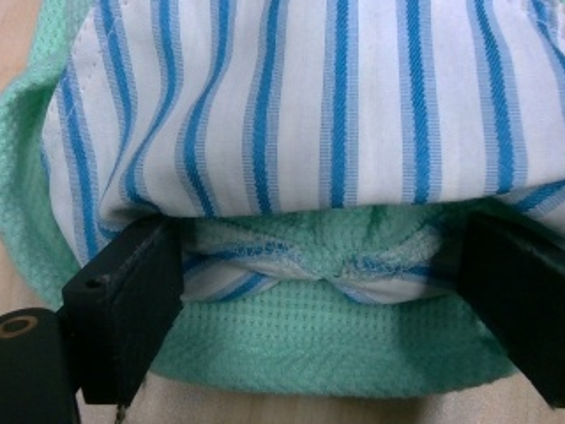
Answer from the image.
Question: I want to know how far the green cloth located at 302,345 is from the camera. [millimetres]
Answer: around 91 mm

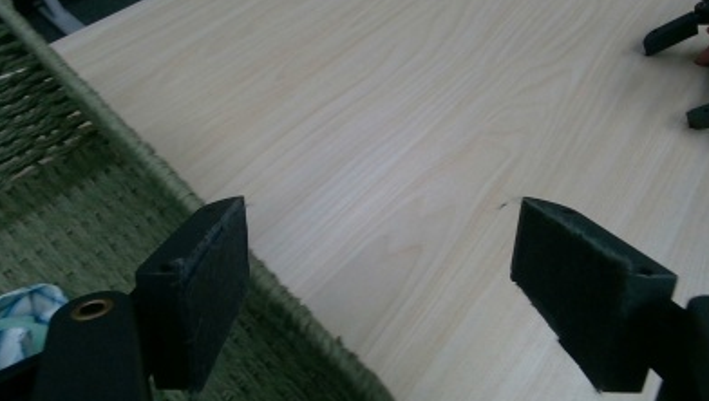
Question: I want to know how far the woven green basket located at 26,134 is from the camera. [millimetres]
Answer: around 250 mm

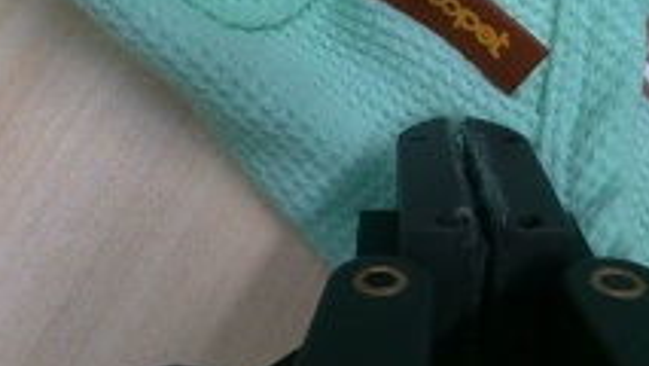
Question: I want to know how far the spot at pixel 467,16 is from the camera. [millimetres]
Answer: around 93 mm

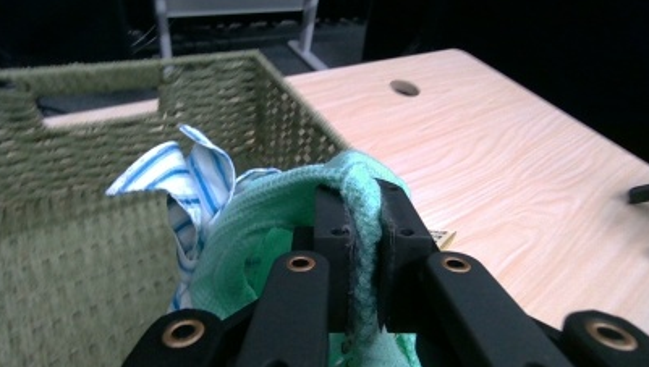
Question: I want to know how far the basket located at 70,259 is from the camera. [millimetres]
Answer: around 267 mm

